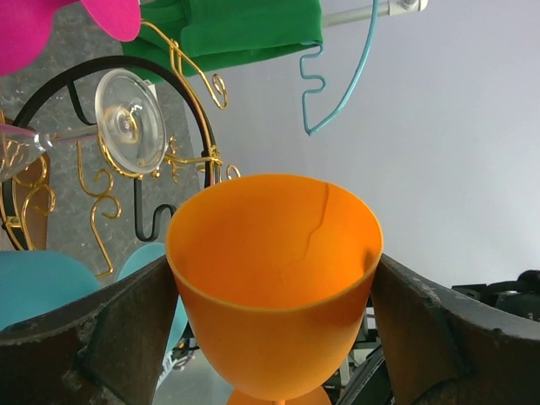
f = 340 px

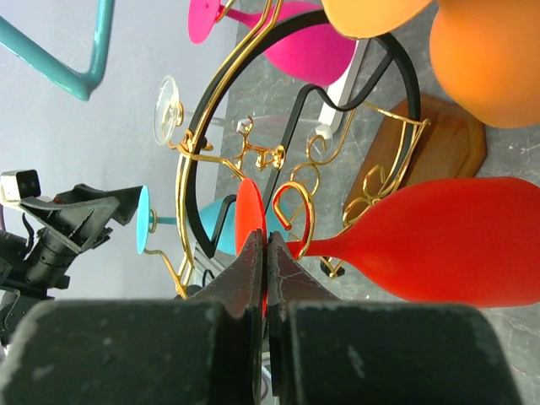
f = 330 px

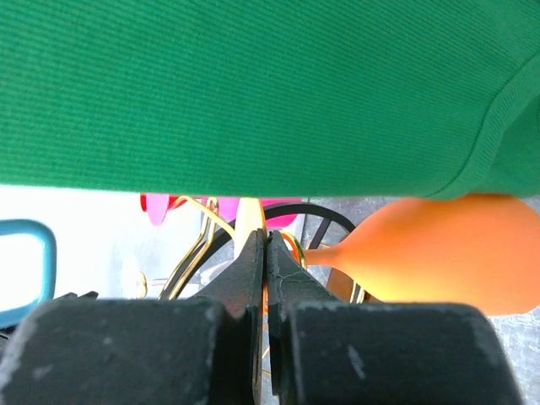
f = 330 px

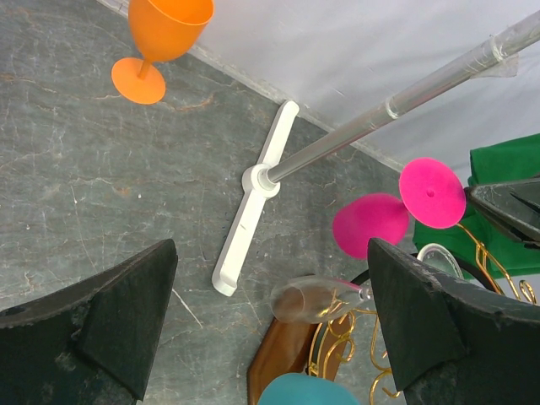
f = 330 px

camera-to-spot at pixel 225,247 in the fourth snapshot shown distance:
45.5 centimetres.
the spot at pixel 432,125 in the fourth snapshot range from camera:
64.7 centimetres.
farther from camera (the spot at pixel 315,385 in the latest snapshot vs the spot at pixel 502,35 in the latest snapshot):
The spot at pixel 315,385 in the latest snapshot.
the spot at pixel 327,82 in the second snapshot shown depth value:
38.4 centimetres.
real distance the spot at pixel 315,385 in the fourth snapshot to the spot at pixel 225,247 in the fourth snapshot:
21.5 centimetres.
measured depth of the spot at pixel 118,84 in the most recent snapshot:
45.0 centimetres.
